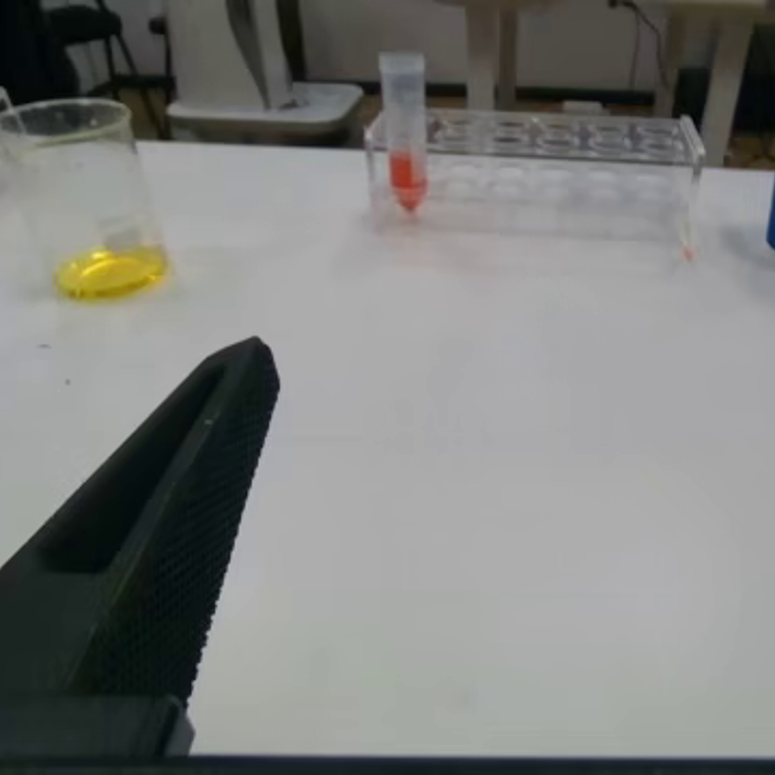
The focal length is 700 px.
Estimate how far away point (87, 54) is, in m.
3.23
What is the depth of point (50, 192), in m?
0.41
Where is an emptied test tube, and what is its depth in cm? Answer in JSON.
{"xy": [401, 65], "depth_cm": 47.4}
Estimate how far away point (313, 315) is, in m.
0.45
